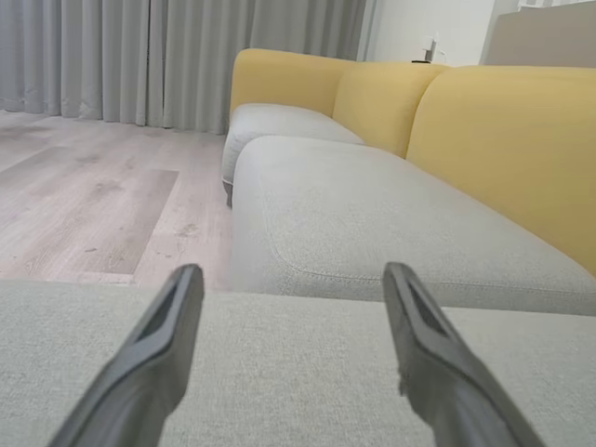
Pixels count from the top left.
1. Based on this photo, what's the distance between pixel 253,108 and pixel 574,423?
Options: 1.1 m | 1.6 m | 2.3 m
2.3 m
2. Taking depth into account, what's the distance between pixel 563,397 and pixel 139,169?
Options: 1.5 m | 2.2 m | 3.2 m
2.2 m
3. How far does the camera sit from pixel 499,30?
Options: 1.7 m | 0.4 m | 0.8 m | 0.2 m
1.7 m
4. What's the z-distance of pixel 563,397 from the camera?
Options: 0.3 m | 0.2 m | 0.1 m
0.3 m
